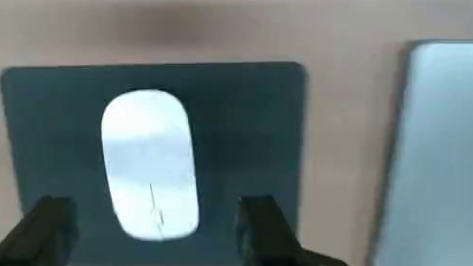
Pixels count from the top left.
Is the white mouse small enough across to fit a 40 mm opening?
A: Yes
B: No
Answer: B: No
